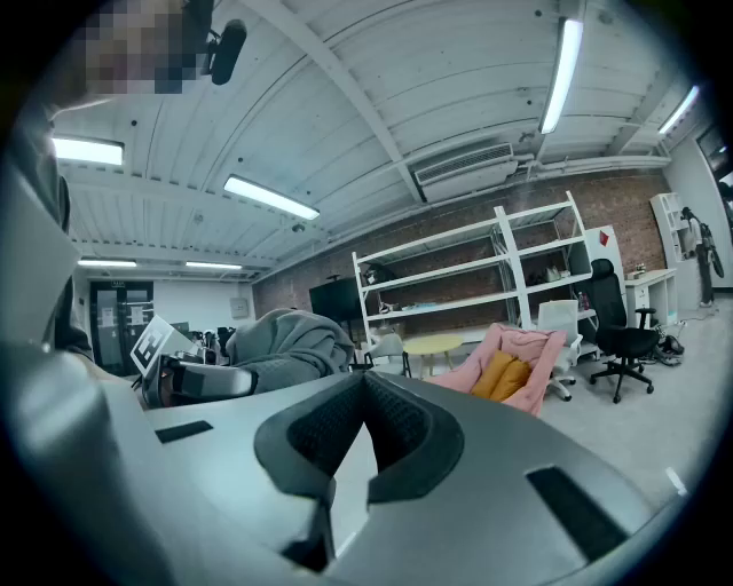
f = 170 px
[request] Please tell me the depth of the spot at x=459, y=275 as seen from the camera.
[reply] 239.4 centimetres.
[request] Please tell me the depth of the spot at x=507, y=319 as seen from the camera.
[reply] 204.8 centimetres.
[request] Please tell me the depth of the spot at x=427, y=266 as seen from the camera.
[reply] 263.4 centimetres.
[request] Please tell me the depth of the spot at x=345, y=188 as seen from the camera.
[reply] 221.7 centimetres.
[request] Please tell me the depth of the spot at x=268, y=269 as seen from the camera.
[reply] 476.5 centimetres.
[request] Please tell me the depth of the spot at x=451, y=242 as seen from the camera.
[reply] 232.2 centimetres.
